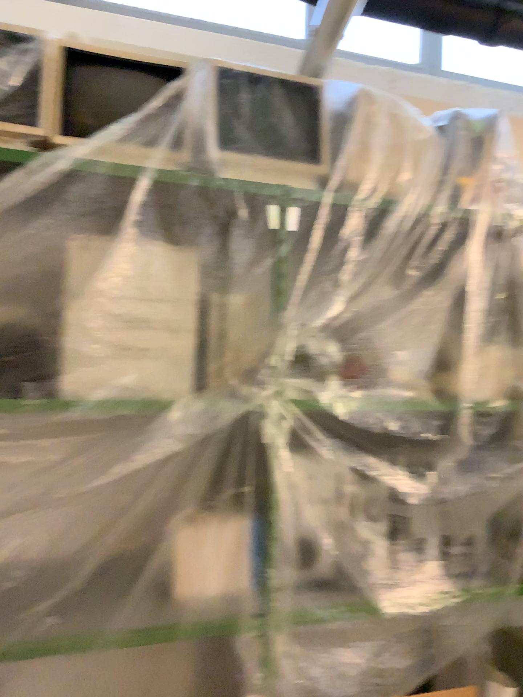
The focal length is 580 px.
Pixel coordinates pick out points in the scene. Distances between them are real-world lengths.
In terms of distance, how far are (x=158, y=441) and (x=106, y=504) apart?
0.28 meters

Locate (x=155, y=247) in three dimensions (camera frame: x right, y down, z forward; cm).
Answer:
(-30, -27, 165)

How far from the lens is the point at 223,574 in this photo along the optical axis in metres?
1.90

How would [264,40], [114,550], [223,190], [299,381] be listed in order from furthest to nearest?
[264,40]
[299,381]
[223,190]
[114,550]

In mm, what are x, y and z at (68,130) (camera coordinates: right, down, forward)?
(-548, -599, 1656)

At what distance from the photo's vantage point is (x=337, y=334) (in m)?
1.80

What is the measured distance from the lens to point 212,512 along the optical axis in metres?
2.00

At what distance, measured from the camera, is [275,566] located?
186 cm

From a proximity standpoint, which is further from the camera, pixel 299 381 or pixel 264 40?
pixel 264 40

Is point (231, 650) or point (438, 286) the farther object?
point (438, 286)

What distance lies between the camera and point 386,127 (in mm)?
2035

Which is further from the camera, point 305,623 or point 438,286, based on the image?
point 438,286

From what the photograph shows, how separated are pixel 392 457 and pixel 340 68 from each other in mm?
1899

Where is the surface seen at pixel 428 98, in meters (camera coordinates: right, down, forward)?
(0.73, -1.06, 2.54)

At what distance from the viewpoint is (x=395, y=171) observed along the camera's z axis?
1.98m

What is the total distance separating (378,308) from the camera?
186 cm

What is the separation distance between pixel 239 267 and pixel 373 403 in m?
0.61

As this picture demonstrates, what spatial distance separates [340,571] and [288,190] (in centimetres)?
129

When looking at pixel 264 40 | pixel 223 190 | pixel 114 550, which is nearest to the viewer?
pixel 114 550

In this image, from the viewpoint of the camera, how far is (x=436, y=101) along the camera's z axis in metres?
2.51

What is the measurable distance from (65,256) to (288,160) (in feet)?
2.55

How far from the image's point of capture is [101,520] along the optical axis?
1682mm

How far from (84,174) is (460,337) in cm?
132
